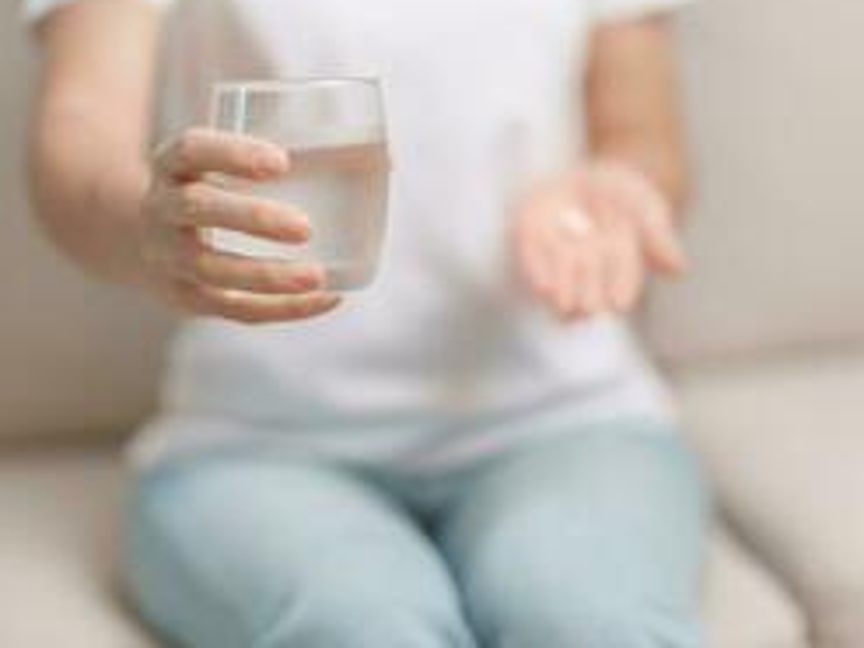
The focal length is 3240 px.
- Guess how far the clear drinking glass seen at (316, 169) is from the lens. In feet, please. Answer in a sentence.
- Looking through the camera, the clear drinking glass seen at (316, 169) is about 4.4 ft away.
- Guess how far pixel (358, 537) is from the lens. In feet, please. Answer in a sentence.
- Looking through the camera, pixel (358, 537) is about 5.0 ft away.
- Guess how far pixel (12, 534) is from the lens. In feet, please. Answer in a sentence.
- Looking through the camera, pixel (12, 534) is about 5.6 ft away.
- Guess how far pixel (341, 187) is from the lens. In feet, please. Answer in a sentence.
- Looking through the camera, pixel (341, 187) is about 4.4 ft away.
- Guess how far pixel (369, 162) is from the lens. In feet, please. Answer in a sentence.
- Looking through the camera, pixel (369, 162) is about 4.4 ft away.
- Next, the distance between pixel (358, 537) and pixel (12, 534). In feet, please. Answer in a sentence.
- Pixel (358, 537) and pixel (12, 534) are 0.8 ft apart.
